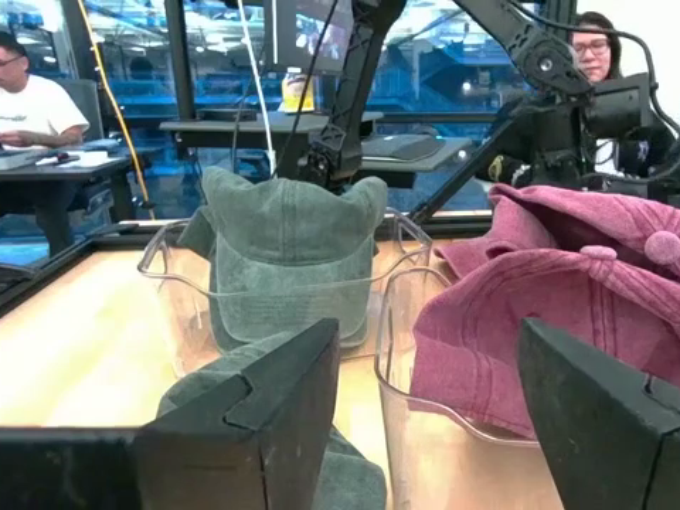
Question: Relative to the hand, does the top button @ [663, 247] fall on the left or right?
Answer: right

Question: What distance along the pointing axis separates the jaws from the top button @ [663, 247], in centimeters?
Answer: 12.8 centimeters

